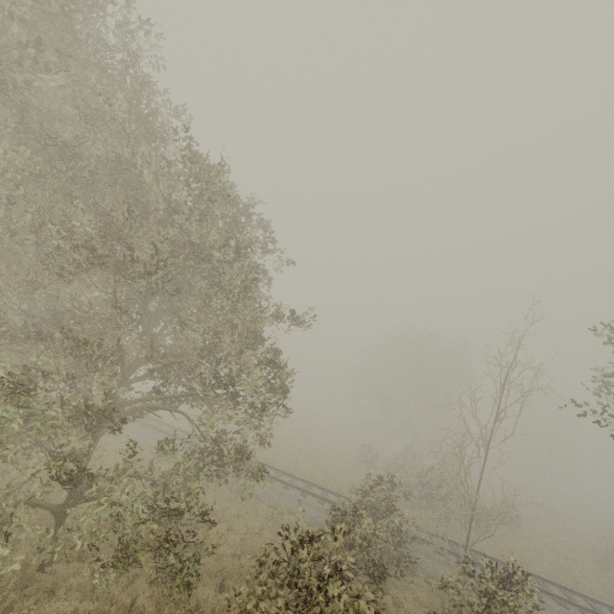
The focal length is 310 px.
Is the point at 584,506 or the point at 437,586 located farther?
the point at 584,506

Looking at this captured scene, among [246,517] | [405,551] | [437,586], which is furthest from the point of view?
[405,551]

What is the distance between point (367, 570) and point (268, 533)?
4.32m

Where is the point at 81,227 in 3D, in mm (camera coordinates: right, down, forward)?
(-4634, -1623, 6297)

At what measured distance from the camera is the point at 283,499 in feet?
52.3

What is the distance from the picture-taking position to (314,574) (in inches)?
244

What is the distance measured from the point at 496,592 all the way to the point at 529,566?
14178 millimetres

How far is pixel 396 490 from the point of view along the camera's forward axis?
45.5 feet

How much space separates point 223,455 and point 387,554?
10134 millimetres

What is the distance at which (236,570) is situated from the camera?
9711 mm

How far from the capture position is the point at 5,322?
25.9 feet

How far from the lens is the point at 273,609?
5.58m

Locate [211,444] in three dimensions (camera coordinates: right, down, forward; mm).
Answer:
(-2852, 4113, 9172)

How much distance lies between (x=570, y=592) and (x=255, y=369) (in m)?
20.1

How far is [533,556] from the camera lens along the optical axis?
64.4ft

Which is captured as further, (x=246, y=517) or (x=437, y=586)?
(x=246, y=517)

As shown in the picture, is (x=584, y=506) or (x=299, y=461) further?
(x=584, y=506)

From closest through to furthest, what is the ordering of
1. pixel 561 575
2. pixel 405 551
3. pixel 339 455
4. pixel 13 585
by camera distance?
1. pixel 13 585
2. pixel 405 551
3. pixel 561 575
4. pixel 339 455

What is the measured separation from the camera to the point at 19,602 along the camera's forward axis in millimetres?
6738

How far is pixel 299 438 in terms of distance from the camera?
32562 mm

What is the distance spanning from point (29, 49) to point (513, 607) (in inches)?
639
